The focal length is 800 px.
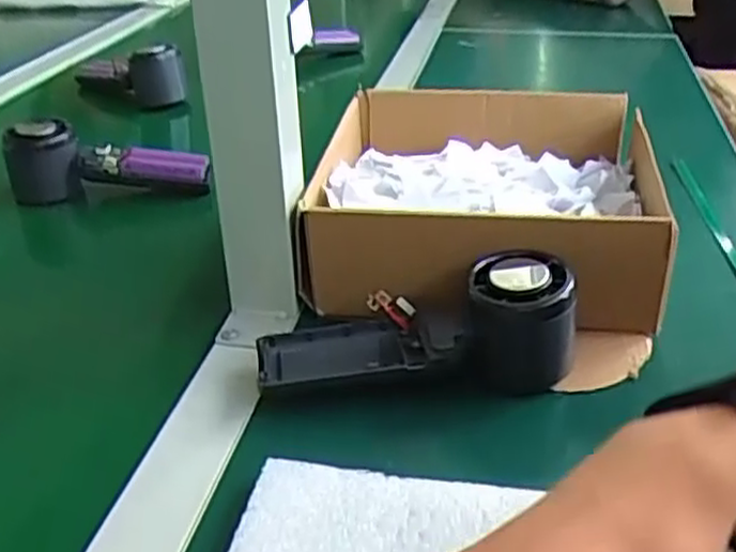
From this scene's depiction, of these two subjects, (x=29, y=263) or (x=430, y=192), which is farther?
(x=29, y=263)

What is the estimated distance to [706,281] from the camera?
1.617 ft

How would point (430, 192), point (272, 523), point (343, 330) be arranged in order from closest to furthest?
point (272, 523), point (343, 330), point (430, 192)

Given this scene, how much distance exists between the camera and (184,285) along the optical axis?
0.687 metres

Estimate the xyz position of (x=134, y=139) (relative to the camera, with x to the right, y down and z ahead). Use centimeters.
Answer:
(-25.7, -15.0, 87.1)

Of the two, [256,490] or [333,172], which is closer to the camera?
[256,490]

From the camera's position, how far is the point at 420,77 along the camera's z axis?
3.461 feet

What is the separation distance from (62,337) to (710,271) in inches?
20.72

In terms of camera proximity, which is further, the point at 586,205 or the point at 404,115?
the point at 404,115

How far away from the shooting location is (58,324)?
0.694 meters

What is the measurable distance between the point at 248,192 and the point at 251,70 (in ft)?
0.240

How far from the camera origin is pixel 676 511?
22.5cm

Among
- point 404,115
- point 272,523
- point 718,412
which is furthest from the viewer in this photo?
point 404,115

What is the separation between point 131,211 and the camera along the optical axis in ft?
2.101

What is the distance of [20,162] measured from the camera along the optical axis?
62.1 centimetres

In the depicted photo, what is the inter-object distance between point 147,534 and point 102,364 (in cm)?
40.9

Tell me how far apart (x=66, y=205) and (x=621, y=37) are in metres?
0.800

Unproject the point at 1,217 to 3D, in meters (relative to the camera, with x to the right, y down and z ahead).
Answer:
(-0.299, -0.047, 0.644)

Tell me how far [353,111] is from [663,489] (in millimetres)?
429

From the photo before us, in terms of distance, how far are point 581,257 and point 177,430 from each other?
0.227 metres

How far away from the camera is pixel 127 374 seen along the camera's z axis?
2.389ft

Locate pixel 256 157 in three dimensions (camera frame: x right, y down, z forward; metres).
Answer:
(-0.060, -0.064, 0.429)

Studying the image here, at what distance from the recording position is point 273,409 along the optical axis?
0.397 meters
